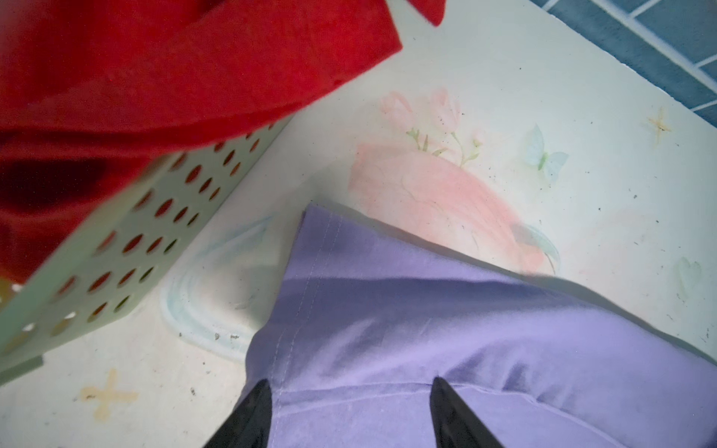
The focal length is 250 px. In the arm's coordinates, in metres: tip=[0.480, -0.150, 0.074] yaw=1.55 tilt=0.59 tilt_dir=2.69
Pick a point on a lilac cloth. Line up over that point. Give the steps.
Lilac cloth: pixel (528, 386)
Where the gripper would land: (320, 334)
Offset right in the picture ≈ 0.150 m
Offset up in the picture ≈ -0.043 m
Picture right, in the arm's axes = (cos(yaw), sin(yaw)) = (cos(1.55), sin(1.55)) = (0.021, 1.000)
Picture up, in the arm's axes = (-sin(yaw), cos(yaw)) = (-1.000, 0.021)
Move = offset right × picture right + offset up × picture up = 0.150 × (0.021, 1.000) + (-0.043) × (-1.000, 0.021) = (0.046, 0.149) m
Goal = tip + move = (0.480, -0.150) + (0.046, 0.149) = (0.526, -0.001) m
Length of the move = √(0.046² + 0.149²) = 0.156 m
Lined up before moving (within 0.02 m)? 0.156 ≥ 0.02, so no
